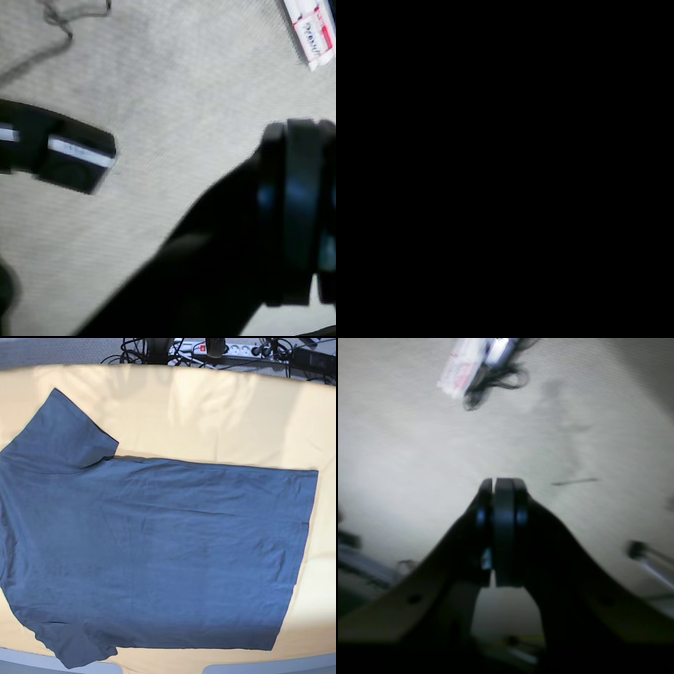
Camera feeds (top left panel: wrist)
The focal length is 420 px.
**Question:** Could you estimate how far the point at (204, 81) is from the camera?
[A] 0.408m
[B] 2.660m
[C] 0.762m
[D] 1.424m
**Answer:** A

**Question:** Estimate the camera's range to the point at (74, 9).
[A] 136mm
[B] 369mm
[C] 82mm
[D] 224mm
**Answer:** B

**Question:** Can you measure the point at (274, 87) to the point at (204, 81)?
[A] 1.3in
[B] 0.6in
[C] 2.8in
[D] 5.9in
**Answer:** C

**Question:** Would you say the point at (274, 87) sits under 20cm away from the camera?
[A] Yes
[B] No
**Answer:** B

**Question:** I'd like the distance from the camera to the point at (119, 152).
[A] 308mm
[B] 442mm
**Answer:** B

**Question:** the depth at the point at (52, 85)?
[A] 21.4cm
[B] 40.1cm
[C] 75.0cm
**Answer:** B

